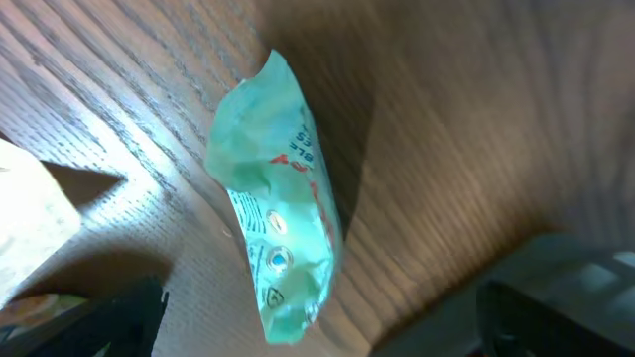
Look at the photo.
- If this photo were rotated 180 degrees, would the pale green packet at (278, 228) end up to the right or left of the beige wrapper at (31, 228)?
- left
- Suppose the camera were aimed squarely at the pale green packet at (278, 228). Which way, right or left, should it pan to center the beige wrapper at (31, 228)?
- left
